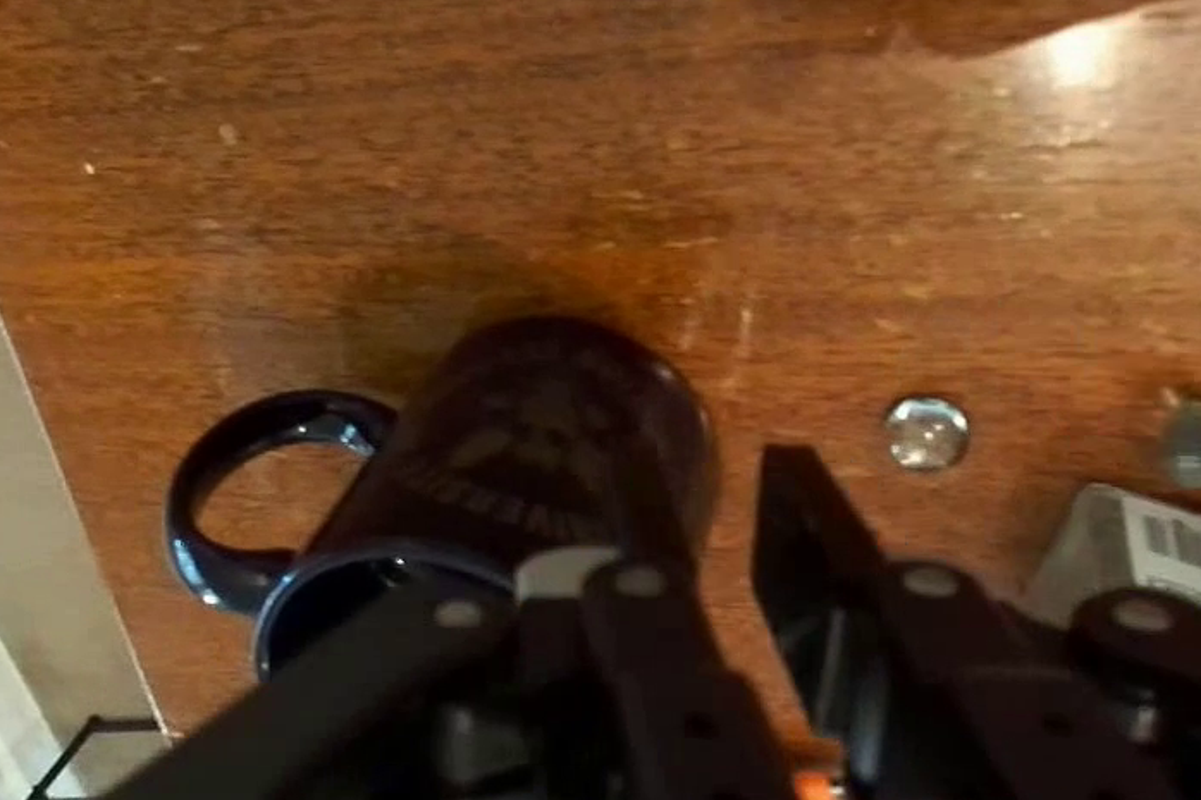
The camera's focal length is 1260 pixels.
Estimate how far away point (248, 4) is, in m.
0.289
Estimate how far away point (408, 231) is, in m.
0.306
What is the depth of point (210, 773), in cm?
9.8
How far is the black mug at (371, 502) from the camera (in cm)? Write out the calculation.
True size ~ 12.5 cm
Edges: (172, 560), (701, 408)
Size in the image = sqrt((701 - 172)**2 + (560 - 408)**2) = 550 px
Depth = focal length * true size / size in the image = 1260 * 12.5 / 550 = 28.6 cm
